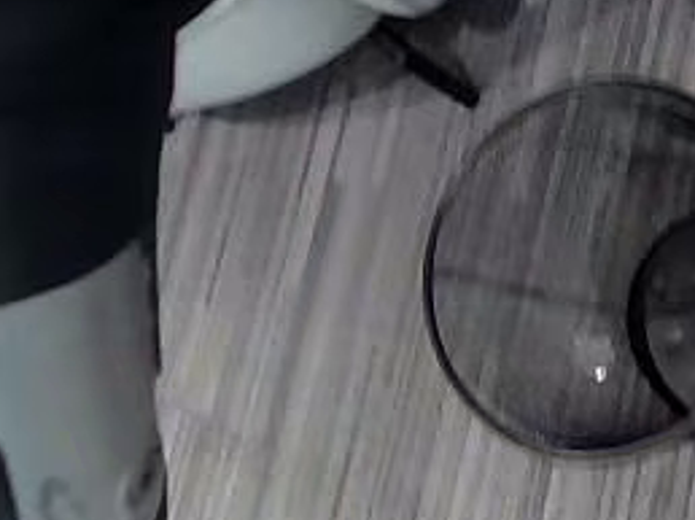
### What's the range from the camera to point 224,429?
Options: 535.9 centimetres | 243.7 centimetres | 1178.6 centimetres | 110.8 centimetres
110.8 centimetres

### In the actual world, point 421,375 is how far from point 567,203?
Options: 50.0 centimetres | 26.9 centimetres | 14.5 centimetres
26.9 centimetres

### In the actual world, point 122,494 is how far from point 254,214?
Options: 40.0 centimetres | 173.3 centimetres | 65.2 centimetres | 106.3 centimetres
106.3 centimetres

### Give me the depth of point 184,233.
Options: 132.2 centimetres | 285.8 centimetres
132.2 centimetres

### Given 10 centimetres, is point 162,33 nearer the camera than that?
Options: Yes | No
Yes

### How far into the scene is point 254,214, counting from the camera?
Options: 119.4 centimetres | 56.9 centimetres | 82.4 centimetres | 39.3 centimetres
119.4 centimetres

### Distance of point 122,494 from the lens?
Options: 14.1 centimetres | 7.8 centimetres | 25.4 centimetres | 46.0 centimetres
14.1 centimetres

